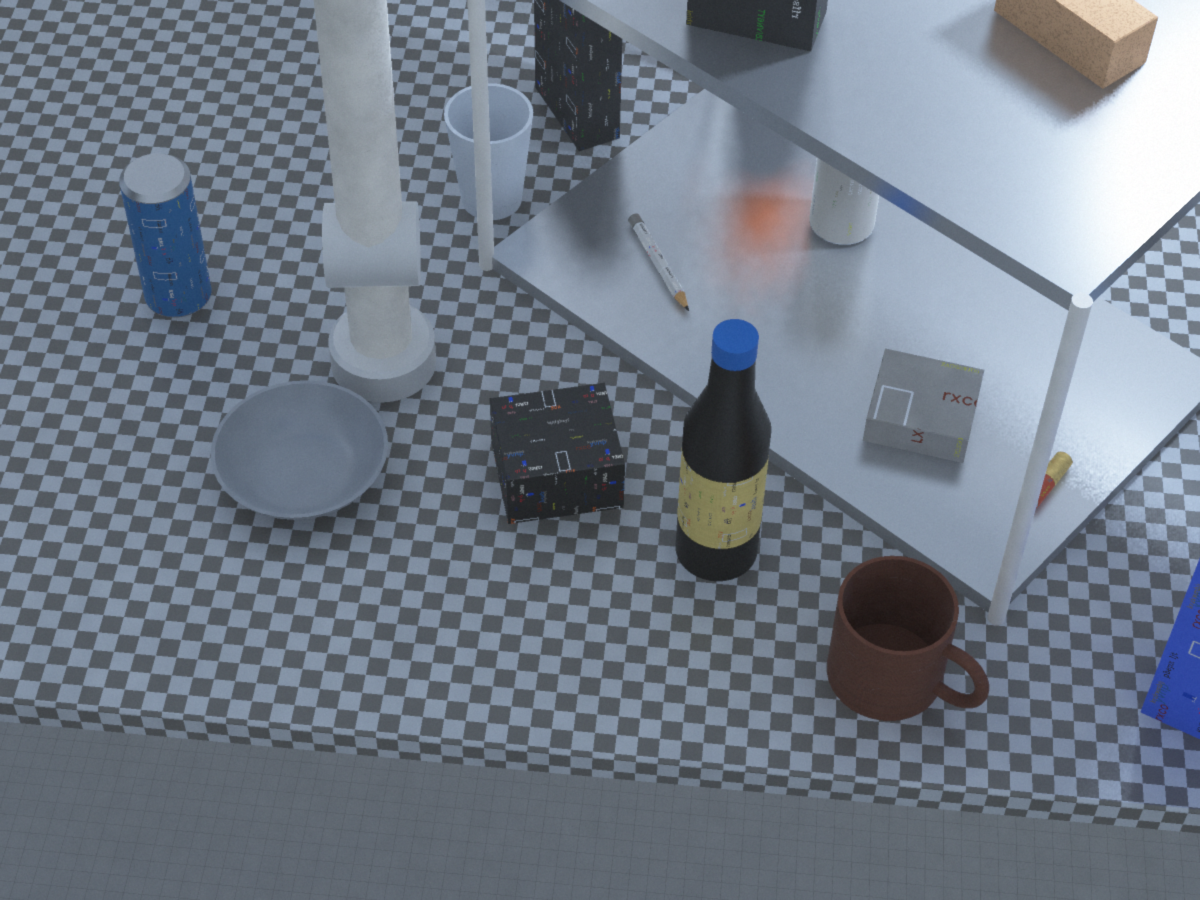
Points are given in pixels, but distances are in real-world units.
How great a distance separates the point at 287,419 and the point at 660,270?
0.320 meters

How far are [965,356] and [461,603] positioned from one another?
444mm

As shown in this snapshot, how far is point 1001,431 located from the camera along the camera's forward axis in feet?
5.386

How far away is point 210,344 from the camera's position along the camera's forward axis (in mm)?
1706

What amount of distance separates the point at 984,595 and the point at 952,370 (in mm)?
190

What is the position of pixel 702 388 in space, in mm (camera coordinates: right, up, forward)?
(78, 47, 1665)

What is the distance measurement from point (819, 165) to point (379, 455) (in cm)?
41.9

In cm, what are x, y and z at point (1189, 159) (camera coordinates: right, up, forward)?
(37.1, 18.3, 137.0)

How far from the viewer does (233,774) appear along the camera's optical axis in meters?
2.398

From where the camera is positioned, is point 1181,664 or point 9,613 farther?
point 9,613

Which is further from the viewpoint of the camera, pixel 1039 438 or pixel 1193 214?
pixel 1193 214

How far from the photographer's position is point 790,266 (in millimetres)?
1747

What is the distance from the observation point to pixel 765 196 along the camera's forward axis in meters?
1.796

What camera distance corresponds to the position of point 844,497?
1.600 meters

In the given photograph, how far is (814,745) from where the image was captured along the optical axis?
1.484m

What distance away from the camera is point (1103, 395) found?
65.56 inches

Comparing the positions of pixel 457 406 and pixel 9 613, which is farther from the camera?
pixel 457 406
